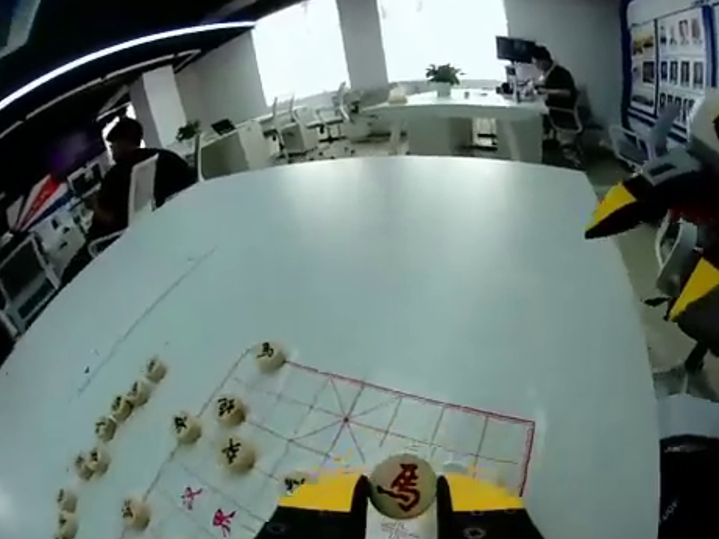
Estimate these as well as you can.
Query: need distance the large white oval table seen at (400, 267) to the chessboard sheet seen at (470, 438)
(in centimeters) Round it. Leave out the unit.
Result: 20
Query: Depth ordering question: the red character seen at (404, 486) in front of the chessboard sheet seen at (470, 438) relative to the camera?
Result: Yes.
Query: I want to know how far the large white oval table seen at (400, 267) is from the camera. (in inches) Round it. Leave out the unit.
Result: 14
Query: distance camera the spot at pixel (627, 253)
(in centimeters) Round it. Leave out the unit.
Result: 139
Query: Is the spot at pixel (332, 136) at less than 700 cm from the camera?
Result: Yes.
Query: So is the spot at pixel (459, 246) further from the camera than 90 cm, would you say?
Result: No.
